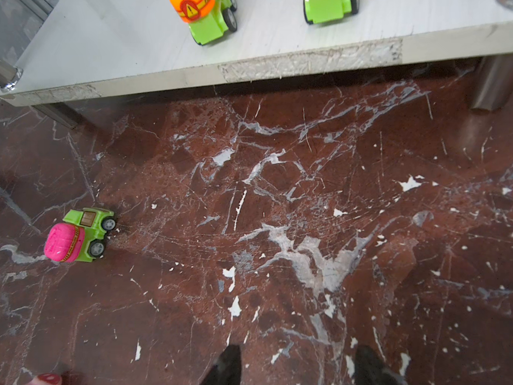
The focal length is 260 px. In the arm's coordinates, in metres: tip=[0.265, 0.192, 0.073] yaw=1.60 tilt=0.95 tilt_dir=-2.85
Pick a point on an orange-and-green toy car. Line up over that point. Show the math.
Orange-and-green toy car: pixel (204, 2)
Spot straight below the gripper: (329, 349)
Offset right in the picture ≈ -0.043 m
Offset up in the picture ≈ 0.177 m
Picture right, in the arm's axes = (cos(yaw), sin(yaw)) = (cos(1.60), sin(1.60)) = (-0.029, 1.000)
Picture up, in the arm's axes = (-sin(yaw), cos(yaw)) = (-1.000, -0.029)
Move = offset right * picture right + offset up * picture up = -0.043 * (-0.029, 1.000) + 0.177 * (-1.000, -0.029) = (-0.176, -0.048) m
Target = tip + move = (0.265, 0.192) + (-0.176, -0.048) = (0.089, 0.144) m
Distance to move = sqrt((-0.176)^2 + (-0.048)^2) = 0.182 m
Lined up already (within 0.02 m)? 0.182 >= 0.02, so no
